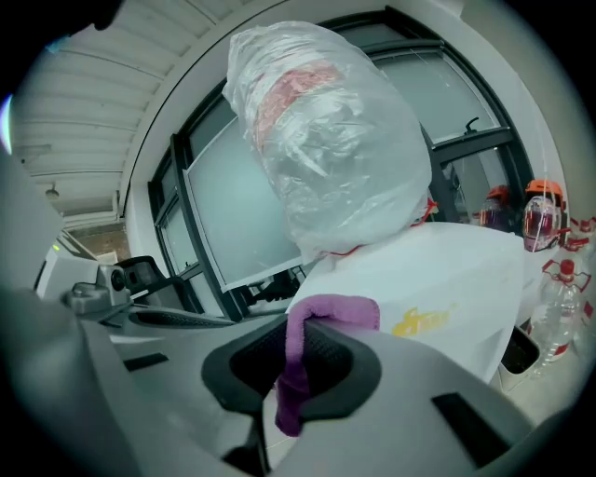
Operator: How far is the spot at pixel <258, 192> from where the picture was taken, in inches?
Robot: Looks like 34.9 in.
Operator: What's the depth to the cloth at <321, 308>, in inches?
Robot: About 3.7 in from the camera.
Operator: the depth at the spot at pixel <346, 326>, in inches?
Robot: About 3.2 in from the camera.
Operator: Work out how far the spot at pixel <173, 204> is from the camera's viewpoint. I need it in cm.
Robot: 120.6 cm or so.
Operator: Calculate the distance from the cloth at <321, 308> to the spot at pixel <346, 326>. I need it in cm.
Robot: My estimate is 2.1 cm.
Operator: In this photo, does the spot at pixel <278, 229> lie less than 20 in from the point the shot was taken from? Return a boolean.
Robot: False
